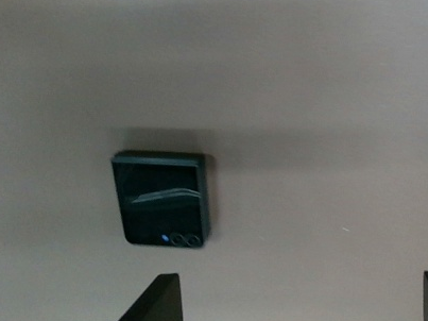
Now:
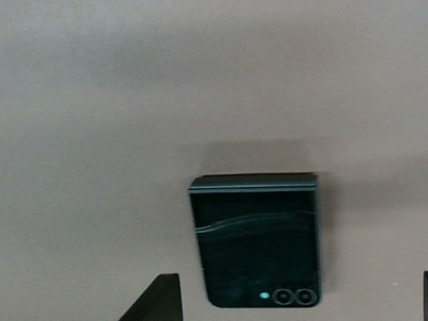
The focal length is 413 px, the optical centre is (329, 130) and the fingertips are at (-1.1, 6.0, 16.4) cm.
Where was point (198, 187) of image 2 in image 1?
[118, 158]
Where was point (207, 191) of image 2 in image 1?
[124, 162]
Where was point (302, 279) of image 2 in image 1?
[191, 227]
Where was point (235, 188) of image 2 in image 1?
[142, 161]
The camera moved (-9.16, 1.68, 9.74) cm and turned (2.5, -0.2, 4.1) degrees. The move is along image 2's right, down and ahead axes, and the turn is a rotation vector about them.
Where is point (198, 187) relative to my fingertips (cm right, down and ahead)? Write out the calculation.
Same point in image 1: (118, 158)
Lens distortion: small
With the camera's turn undone = (118, 158) rotated by (-2.5, 0.2, -4.1) degrees = (122, 191)
Shift in x = 122 − 198 = -76 px
Pixels from centre = 122 − 329 = -207 px
Depth = (focal length × move right − pixels from centre × move ahead) / shift = (413 × (-9.16) − (-207) × 9.74) / (-76) = (-3783.08 − (-2016.18)) / (-76) = -1766.9 / (-76) = 23.2 cm
Right of the camera = (x − centre x) × depth / focal length = (198 − 329) × 23.2 / 413 = -7.4 cm
Down from the camera = (y − centre y) × depth / focal length = (187 − 130) × 23.2 / 413 = 3.2 cm
Offset = (right, down, depth) − fingertips = (-7.4, 3.2, 23.2) − (-1.1, 6.0, 16.4) = (-6.3, -2.8, 6.8) cm
Would the fingertips close on that exact spot? no
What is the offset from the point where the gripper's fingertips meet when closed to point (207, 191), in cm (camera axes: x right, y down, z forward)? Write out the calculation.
Same point in image 1: (124, 162)
Lens distortion: small
With the camera's turn undone = (124, 162) rotated by (-2.5, 0.2, -4.1) degrees = (128, 195)
Shift in x = 128 − 207 = -79 px
Pixels from centre = 128 − 329 = -201 px
Depth = (focal length × move right − pixels from centre × move ahead) / shift = (413 × (-9.16) − (-201) × 9.74) / (-79) = (-3783.08 − (-1957.74)) / (-79) = -1825.34 / (-79) = 23.1 cm
Right of the camera = (x − centre x) × depth / focal length = (207 − 329) × 23.1 / 413 = -6.8 cm
Down from the camera = (y − centre y) × depth / focal length = (191 − 130) × 23.1 / 413 = 3.4 cm
Offset = (right, down, depth) − fingertips = (-6.8, 3.4, 23.1) − (-1.1, 6.0, 16.4) = (-5.7, -2.6, 6.7) cm
Would the fingertips close on that exact spot? no
